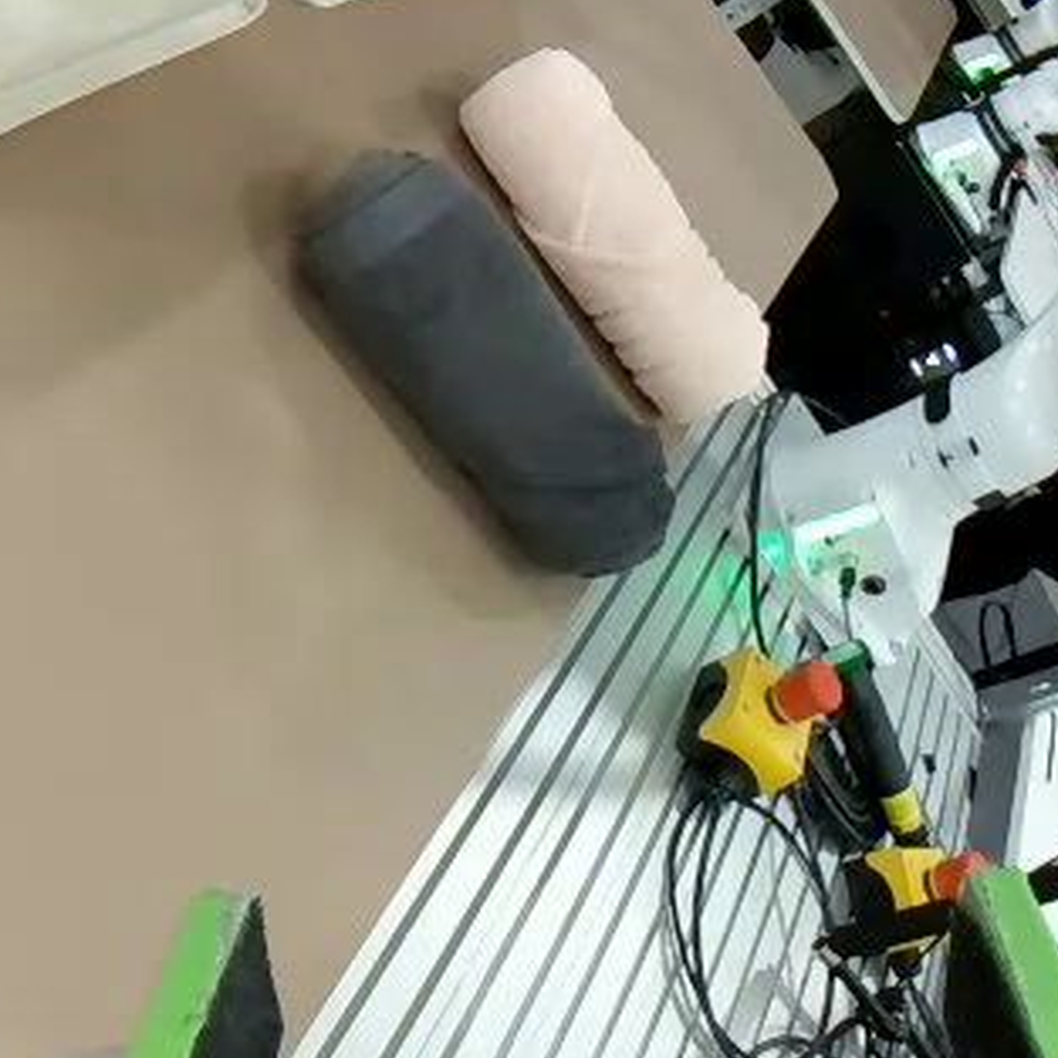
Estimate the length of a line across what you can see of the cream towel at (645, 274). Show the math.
True span: about 21.4 cm
Edges: (501, 69), (732, 398)
Apparent span = sqrt((732 - 501)^2 + (398 - 69)^2) = 402 px
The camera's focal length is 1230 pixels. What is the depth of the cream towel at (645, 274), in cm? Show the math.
Distance = focal length * true span / apparent span = 1230 * 21.4 / 402 = 65.5 cm
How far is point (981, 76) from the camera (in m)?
2.059
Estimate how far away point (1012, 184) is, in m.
2.100
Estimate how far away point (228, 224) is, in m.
0.480
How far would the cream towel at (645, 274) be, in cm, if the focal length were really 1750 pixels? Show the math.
Distance = focal length * true span / apparent span = 1750 * 21.4 / 402 = 93.2 cm
